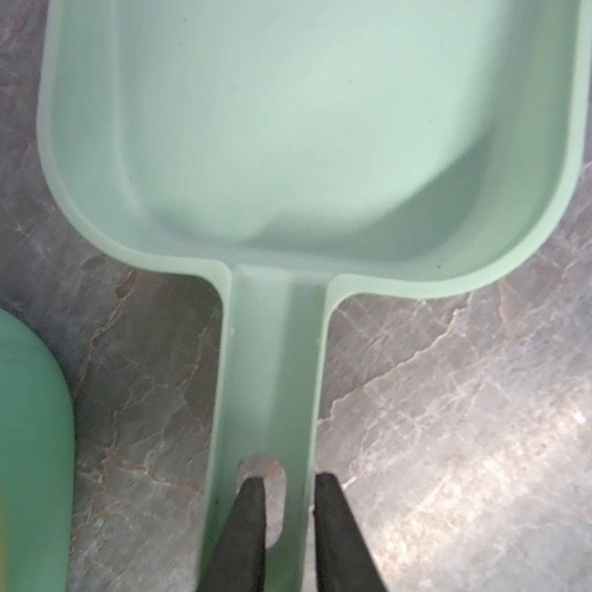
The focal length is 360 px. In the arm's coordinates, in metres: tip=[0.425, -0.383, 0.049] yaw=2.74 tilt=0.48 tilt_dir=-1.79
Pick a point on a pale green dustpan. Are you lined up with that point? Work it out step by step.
Pale green dustpan: pixel (310, 144)
Where the gripper would land: (279, 502)
Error right in the image ≈ 0.008 m
Error up in the image ≈ 0.098 m
Image right, in the arm's axes = (cos(yaw), sin(yaw)) = (cos(2.74), sin(2.74)) = (-0.920, 0.391)
Image up, in the arm's axes = (-sin(yaw), cos(yaw)) = (-0.391, -0.920)
Move = error right × image right + error up × image up = 0.008 × (-0.920, 0.391) + 0.098 × (-0.391, -0.920) = (-0.046, -0.087) m
New position = tip + move = (0.425, -0.383) + (-0.046, -0.087) = (0.379, -0.470) m
Length of the move = √((-0.046)² + (-0.087)²) = 0.098 m
Lined up (within 0.02 m)? 0.098 ≥ 0.02, so no
